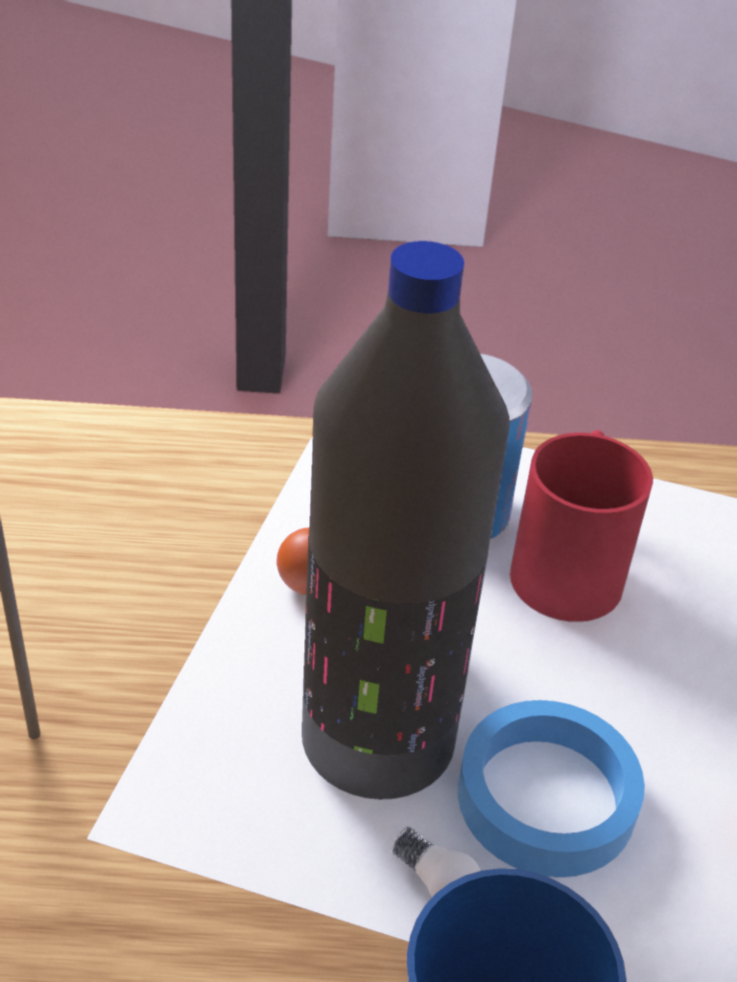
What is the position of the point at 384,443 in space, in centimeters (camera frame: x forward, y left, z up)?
(52.6, -0.7, 2.0)

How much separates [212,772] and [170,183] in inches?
93.19

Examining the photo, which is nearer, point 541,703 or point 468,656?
point 468,656

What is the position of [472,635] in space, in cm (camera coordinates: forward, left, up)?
(63.5, -5.3, -7.3)

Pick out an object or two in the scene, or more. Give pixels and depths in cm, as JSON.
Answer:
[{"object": "mug", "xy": [577, 541], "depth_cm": 74.4}, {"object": "bottle", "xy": [399, 534], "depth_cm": 55.0}]

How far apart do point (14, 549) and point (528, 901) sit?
16.58 inches

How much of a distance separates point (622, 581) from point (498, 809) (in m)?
0.193

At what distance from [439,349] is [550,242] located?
7.656 ft

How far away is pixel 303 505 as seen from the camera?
33.66 inches

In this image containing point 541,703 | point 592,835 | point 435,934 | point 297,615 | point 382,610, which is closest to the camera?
point 435,934

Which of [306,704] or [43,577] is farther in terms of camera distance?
[43,577]

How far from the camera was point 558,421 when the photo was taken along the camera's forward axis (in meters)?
2.286

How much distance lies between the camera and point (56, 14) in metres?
3.559

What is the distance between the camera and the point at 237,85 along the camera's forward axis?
1907 millimetres

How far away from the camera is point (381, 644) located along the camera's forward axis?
59.9 cm

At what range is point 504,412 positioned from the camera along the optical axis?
1.819 feet

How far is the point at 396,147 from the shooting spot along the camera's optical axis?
258.1cm

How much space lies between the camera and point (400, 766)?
0.664 m
